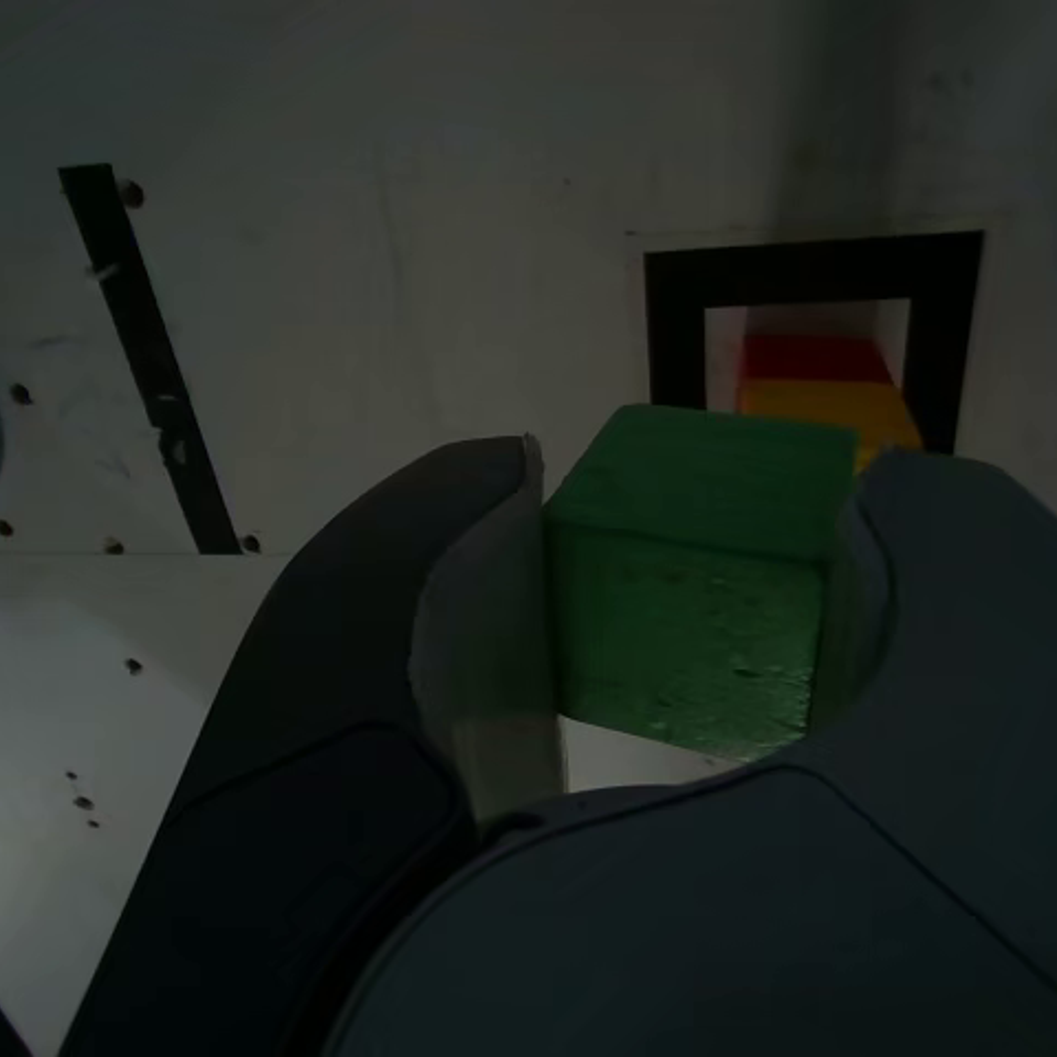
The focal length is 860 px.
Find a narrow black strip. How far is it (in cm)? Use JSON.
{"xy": [91, 186], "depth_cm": 28.4}
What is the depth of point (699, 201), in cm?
25.4
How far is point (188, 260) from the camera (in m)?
0.291
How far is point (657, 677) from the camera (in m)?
0.115
